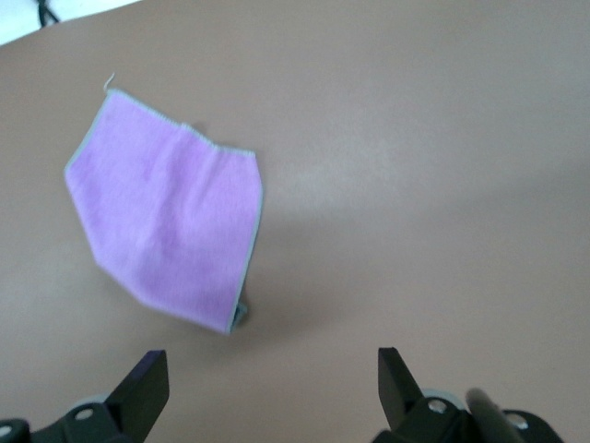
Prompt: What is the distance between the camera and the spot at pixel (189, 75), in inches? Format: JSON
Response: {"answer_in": 15.1}

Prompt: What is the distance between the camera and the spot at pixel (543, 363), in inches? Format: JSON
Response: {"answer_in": 15.5}

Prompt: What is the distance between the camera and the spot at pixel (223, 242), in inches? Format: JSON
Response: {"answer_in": 15.2}

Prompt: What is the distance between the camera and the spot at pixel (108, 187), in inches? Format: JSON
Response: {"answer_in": 15.0}

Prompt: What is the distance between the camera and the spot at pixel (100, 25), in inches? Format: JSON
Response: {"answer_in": 15.0}

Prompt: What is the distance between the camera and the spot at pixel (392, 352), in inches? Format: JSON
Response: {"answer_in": 5.6}

